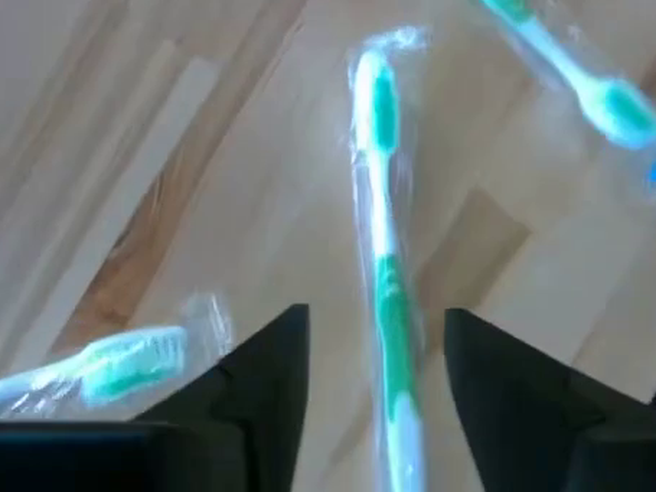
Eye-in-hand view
**Question:** How far off is pixel [180, 367] from whoever took this picture, in mm? Leave out the unit.
**Answer:** 152

**Question:** Along the viewing direction, how far away is pixel [238, 168], in mm? Leave out the unit.
**Answer:** 150

**Question:** Compute the depth of pixel [440, 185] in camera coordinates. (Unit: mm) Leave out the unit.
**Answer:** 170

**Question:** Looking at this photo, what's the depth of pixel [29, 355], in mm? Leave out the unit.
**Answer:** 141

